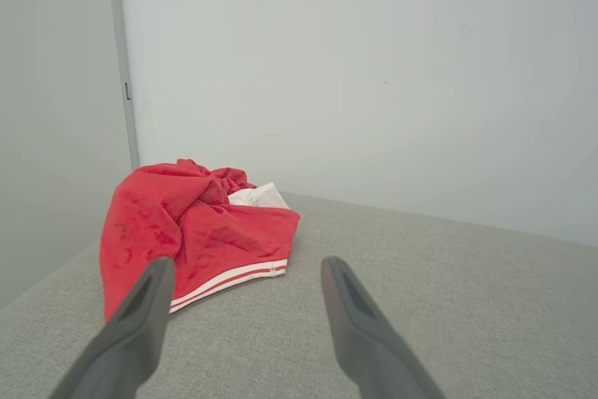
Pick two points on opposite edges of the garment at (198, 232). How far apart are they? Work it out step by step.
Actual size: about 19.4 cm
Edges: (100, 245), (297, 220)
Size in the image = sqrt((297 - 100)^2 + (245 - 220)^2) = 199 px
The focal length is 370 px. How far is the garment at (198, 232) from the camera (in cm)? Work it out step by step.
Depth = focal length * actual size / size in the image = 370 * 19.4 / 199 = 36.1 cm
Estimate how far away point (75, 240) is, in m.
0.78
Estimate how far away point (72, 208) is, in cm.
75.3
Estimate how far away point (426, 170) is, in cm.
69.2
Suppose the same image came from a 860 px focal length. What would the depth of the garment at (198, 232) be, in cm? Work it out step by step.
Depth = focal length * actual size / size in the image = 860 * 19.4 / 199 = 83.8 cm
